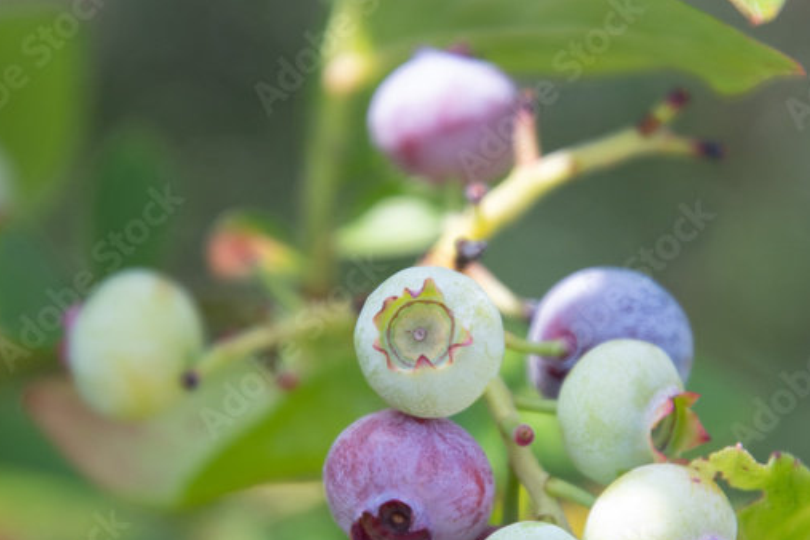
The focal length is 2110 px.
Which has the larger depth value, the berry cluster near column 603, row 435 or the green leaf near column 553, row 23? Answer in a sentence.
As for the berry cluster near column 603, row 435 and the green leaf near column 553, row 23, the farther away is the green leaf.

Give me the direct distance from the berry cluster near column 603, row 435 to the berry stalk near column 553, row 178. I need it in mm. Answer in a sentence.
A straight line from the berry cluster near column 603, row 435 to the berry stalk near column 553, row 178 would be 30 millimetres long.

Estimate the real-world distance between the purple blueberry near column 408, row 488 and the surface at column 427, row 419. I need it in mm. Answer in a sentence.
The Euclidean distance from the purple blueberry near column 408, row 488 to the surface at column 427, row 419 measures 7 millimetres.

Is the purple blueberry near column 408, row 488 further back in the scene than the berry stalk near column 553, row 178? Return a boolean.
false

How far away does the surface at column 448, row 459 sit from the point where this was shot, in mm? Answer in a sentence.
Measured from the camera, the surface at column 448, row 459 is 147 millimetres away.

